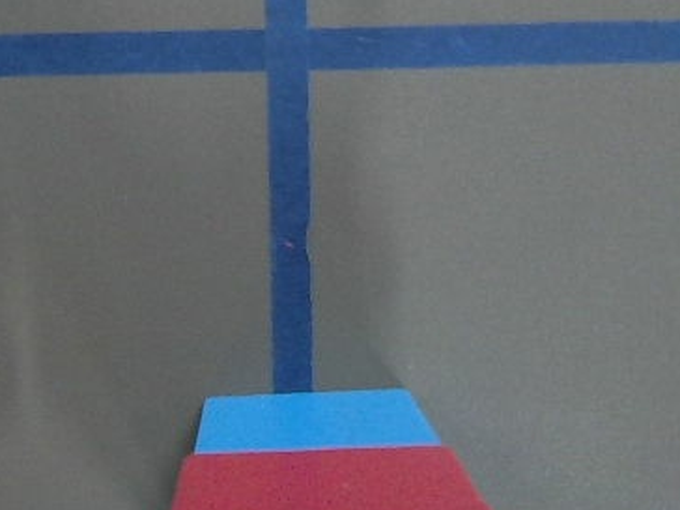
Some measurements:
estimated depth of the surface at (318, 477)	0.156 m.
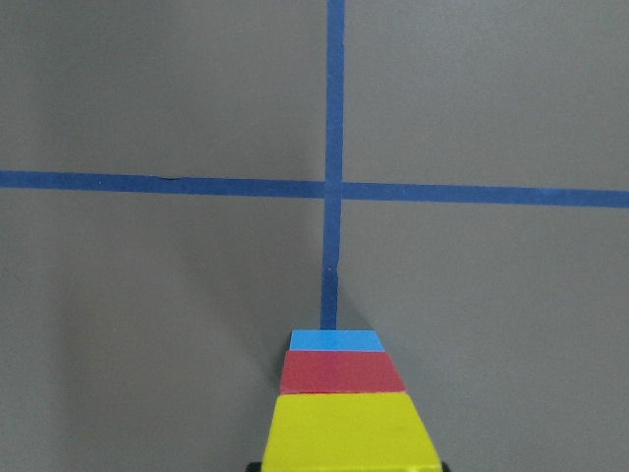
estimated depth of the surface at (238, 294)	0.274 m.
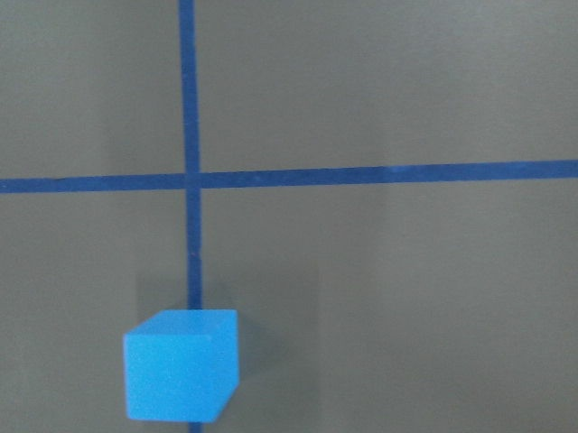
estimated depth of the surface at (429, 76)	0.237 m.
